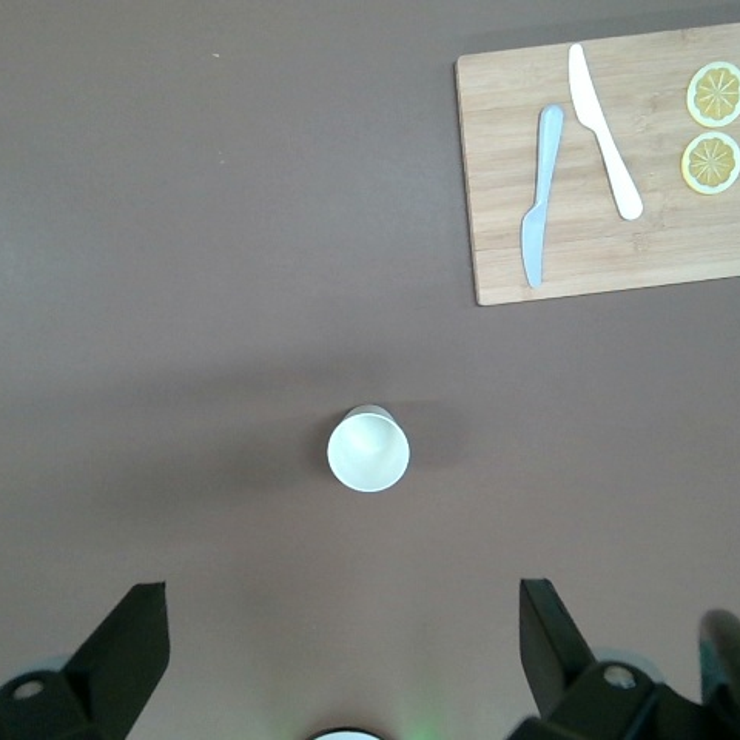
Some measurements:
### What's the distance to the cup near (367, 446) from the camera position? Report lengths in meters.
Somewhere near 0.573 m.

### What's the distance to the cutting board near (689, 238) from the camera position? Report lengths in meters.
Somewhere near 0.607 m.

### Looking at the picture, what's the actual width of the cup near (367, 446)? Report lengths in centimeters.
About 7.7 cm across.

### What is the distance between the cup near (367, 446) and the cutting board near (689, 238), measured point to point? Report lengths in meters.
Around 0.391 m.

